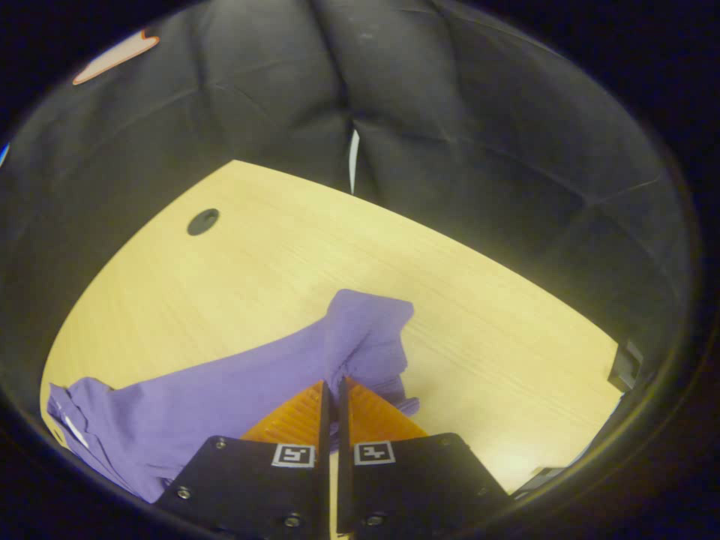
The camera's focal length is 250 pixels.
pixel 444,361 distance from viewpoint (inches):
6.7
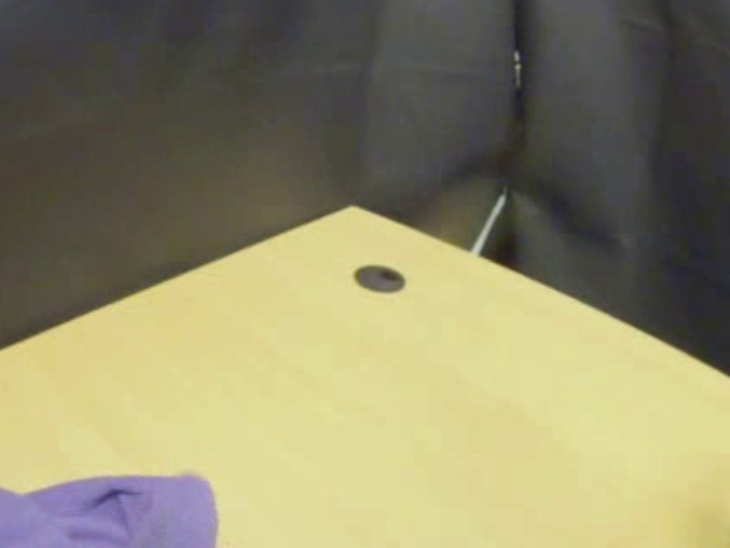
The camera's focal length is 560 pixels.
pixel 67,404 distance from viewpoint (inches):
14.8
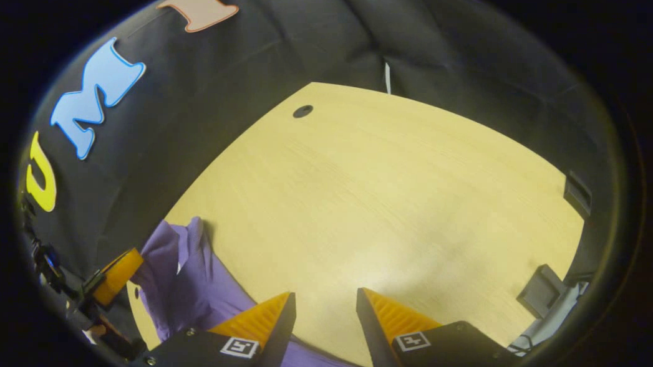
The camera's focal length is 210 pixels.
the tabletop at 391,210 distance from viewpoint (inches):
10.1
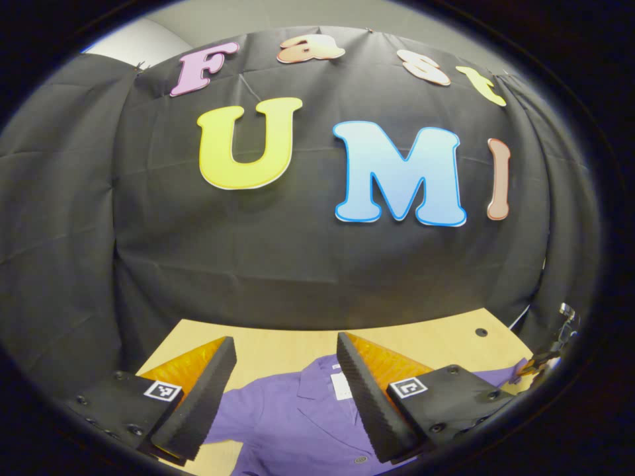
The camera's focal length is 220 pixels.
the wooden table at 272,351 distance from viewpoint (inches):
20.6
